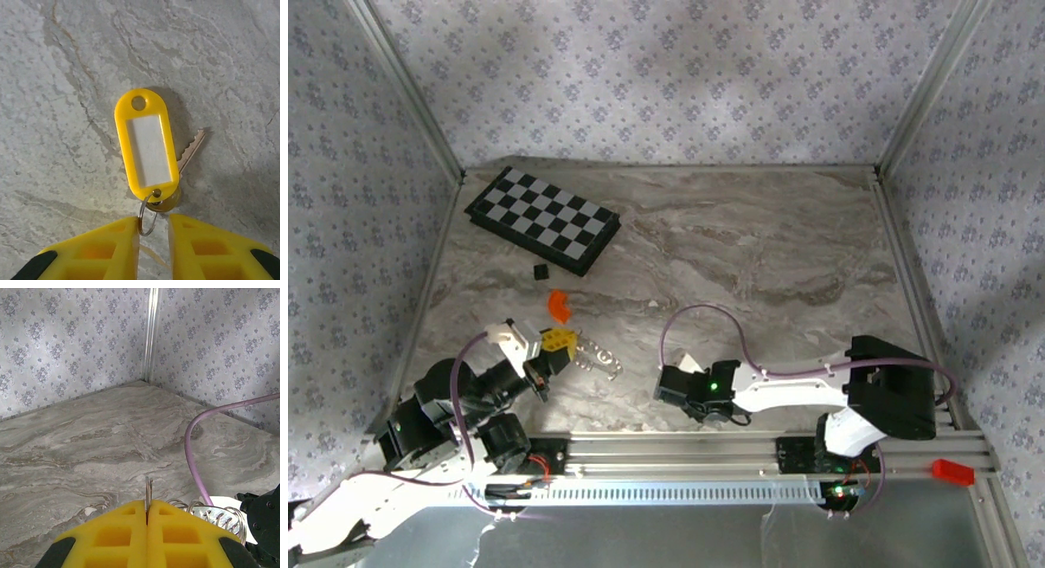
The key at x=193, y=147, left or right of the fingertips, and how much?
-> right by 2 cm
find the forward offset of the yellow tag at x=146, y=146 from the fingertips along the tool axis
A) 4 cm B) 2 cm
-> B
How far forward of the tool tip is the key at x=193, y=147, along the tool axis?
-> 2 cm
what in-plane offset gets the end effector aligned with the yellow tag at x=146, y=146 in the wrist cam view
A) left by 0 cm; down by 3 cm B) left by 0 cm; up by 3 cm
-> B
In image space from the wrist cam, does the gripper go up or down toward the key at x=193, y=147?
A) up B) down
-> A
